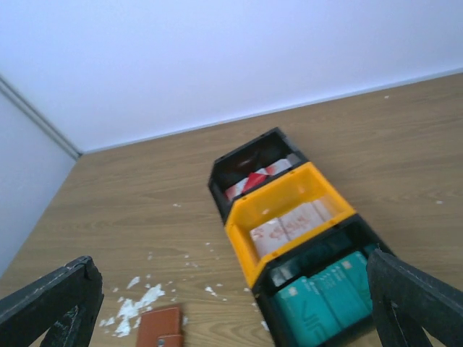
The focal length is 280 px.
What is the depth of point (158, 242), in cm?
57.2
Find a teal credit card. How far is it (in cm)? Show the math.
Position in the image: (309, 317)
Opposite edges: (288, 323), (325, 302)
Span in pixels = sqrt((325 - 288)^2 + (323 - 302)^2) = 43 px
Real span: about 5.7 cm
Distance = focal length * real span / span in pixels = 280 * 5.7 / 43 = 37.1 cm
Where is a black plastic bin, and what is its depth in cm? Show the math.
Position in the image: (272, 146)
Opposite edges: (213, 197), (288, 140)
Span in pixels = sqrt((288 - 213)^2 + (197 - 140)^2) = 94 px
Real span: about 17.8 cm
Distance = focal length * real span / span in pixels = 280 * 17.8 / 94 = 53.0 cm
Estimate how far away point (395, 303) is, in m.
0.079
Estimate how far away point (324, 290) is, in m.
0.387
